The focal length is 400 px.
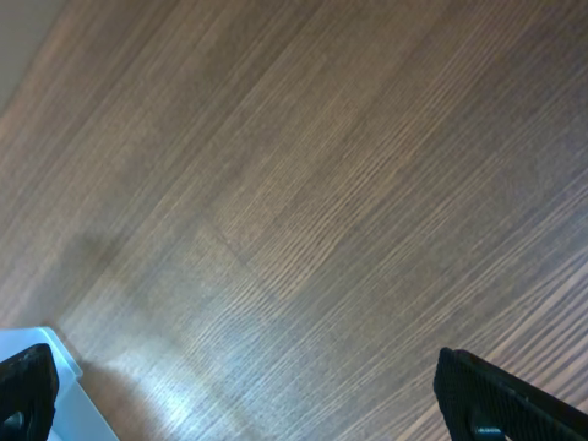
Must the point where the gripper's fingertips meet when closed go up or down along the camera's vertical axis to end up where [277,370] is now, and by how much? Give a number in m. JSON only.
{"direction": "down", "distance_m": 0.082}

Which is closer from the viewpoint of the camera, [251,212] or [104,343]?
[251,212]

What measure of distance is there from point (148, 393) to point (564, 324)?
319mm

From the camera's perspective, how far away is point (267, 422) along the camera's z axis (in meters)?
0.310

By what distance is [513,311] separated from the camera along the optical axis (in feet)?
0.885

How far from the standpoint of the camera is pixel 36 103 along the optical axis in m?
0.403

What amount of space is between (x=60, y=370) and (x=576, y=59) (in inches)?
18.71

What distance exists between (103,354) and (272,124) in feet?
0.862

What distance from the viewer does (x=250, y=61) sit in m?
0.333

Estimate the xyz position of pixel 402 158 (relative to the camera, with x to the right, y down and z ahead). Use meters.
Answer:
(0.077, -0.045, 0.295)

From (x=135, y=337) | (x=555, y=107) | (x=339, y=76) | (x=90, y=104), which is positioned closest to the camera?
(x=555, y=107)

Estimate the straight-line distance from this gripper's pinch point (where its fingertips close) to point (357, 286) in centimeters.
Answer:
21.1

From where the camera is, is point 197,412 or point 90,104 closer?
point 197,412

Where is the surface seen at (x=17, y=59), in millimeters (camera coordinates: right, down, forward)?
(-299, -175, 400)

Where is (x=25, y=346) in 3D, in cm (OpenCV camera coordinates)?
(-24.5, 11.5, 33.9)

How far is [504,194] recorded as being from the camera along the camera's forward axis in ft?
0.904

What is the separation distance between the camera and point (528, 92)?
0.276 meters

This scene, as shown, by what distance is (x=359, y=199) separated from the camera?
0.301m

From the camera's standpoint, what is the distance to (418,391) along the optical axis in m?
0.282

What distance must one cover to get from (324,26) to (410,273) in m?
0.203

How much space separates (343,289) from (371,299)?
21 mm

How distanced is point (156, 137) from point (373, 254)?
21.8cm

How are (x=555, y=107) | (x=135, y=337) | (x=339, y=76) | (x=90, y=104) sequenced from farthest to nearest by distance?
1. (x=90, y=104)
2. (x=135, y=337)
3. (x=339, y=76)
4. (x=555, y=107)

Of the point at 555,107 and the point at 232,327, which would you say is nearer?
the point at 555,107

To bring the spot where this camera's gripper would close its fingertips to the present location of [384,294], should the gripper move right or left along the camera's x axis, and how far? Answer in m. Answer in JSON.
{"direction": "right", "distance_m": 0.073}

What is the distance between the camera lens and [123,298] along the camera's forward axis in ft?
1.166

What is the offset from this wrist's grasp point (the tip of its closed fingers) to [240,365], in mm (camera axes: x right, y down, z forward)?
(-34, 83, 224)
